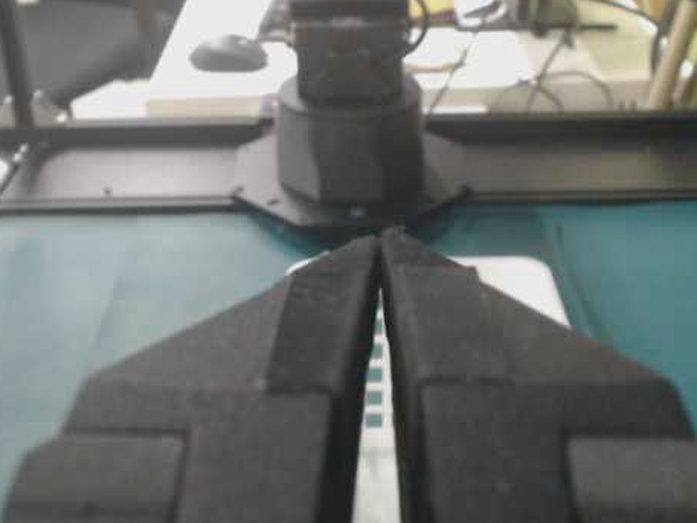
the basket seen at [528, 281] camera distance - 70.9 cm.
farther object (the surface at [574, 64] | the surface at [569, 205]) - The surface at [574, 64].
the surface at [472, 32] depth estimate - 131.6 cm.
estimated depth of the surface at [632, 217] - 80.7 cm.
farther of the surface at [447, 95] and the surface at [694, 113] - The surface at [447, 95].
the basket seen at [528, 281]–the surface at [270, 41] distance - 67.4 cm.
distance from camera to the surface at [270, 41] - 126.9 cm.
